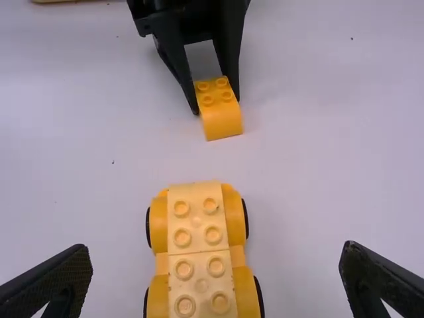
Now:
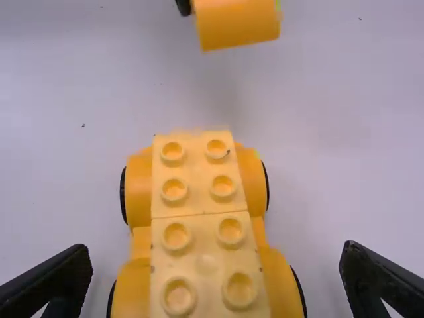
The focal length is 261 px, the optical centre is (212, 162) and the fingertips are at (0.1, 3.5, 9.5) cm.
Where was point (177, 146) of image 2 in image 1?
[183, 203]
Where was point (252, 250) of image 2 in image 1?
[229, 276]
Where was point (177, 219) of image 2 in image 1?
[184, 256]
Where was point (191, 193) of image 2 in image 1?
[192, 238]
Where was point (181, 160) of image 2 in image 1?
[186, 214]
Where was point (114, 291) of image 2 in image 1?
[147, 296]
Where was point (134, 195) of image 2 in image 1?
[156, 230]
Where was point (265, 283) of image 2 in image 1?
[237, 297]
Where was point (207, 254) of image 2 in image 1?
[202, 280]
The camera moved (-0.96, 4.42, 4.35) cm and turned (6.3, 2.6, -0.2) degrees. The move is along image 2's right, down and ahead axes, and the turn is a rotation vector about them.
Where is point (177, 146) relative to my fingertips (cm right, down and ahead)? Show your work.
Match in image 1: (183, 203)
Lens distortion: small
Corrected for the turn = (183, 203) rotated by (-6.3, -2.6, 0.2) degrees = (170, 233)
Parallax in y = 233 − 146 = 87 px
Pixels from centre = 233 − 162 = 71 px
Depth = (focal length × move down − pixels from centre × move ahead) / parallax = (261 × 4.42 − 71 × 4.35) / 87 = (1153.62 − 308.85) / 87 = 844.77 / 87 = 9.7 cm
Right of the camera = (x − centre x) × depth / focal length = (177 − 212) × 9.7 / 261 = -1.3 cm
Down from the camera = (y − centre y) × depth / focal length = (146 − 162) × 9.7 / 261 = -0.6 cm
Offset = (right, down, depth) − fingertips = (-1.3, -0.6, 9.7) − (0.1, 3.5, 9.5) = (-1.4, -4.1, 0.2) cm
Between the fingers? no
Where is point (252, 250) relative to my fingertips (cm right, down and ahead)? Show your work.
Match in image 1: (229, 276)
Lens distortion: small
Corrected for the turn = (229, 276) rotated by (-6.3, -2.6, 0.2) degrees = (217, 312)
Parallax in y = 312 − 250 = 62 px
Pixels from centre = 312 − 162 = 150 px
Depth = (focal length × move down − pixels from centre × move ahead) / parallax = (261 × 4.42 − 150 × 4.35) / 62 = (1153.62 − 652.5) / 62 = 501.12 / 62 = 8.1 cm
Right of the camera = (x − centre x) × depth / focal length = (252 − 212) × 8.1 / 261 = 1.2 cm
Down from the camera = (y − centre y) × depth / focal length = (250 − 162) × 8.1 / 261 = 2.7 cm
Offset = (right, down, depth) − fingertips = (1.2, 2.7, 8.1) − (0.1, 3.5, 9.5) = (1.1, -0.8, -1.4) cm
Between the fingers? maybe
